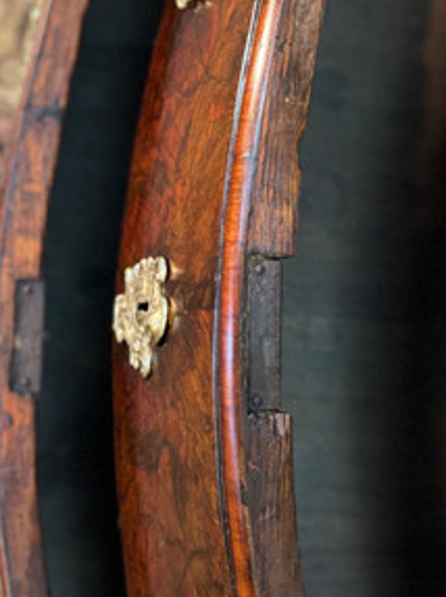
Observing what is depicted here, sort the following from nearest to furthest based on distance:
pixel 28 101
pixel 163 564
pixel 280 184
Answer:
pixel 280 184 < pixel 163 564 < pixel 28 101

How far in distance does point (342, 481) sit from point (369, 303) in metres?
0.16

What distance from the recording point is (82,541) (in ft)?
3.39

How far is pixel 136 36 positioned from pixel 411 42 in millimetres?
260

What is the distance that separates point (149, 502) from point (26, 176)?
11.8 inches

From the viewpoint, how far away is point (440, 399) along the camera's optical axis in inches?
41.1

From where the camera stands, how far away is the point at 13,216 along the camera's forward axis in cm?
93

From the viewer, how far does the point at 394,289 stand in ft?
3.42

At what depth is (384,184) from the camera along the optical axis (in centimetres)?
105

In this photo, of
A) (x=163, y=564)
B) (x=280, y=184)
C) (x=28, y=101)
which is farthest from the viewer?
(x=28, y=101)

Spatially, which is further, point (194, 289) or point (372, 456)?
point (372, 456)

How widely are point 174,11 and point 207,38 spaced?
0.12 meters

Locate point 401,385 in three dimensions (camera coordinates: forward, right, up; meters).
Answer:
(1.03, 0.16, -0.08)

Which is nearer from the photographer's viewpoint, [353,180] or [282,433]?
[282,433]

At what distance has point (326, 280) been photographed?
1026 mm

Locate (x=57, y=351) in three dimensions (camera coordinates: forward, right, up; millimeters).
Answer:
(1043, -150, -48)

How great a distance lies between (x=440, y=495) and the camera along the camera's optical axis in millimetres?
1030

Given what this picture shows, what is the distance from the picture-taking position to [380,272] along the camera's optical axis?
41.0 inches

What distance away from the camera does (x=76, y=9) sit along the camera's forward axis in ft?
3.02

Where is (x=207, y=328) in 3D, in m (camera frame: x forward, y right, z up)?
(0.66, -0.01, -0.02)

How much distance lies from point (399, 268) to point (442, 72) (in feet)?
0.64

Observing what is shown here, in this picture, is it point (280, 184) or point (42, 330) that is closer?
point (280, 184)

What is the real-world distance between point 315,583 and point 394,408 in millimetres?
167
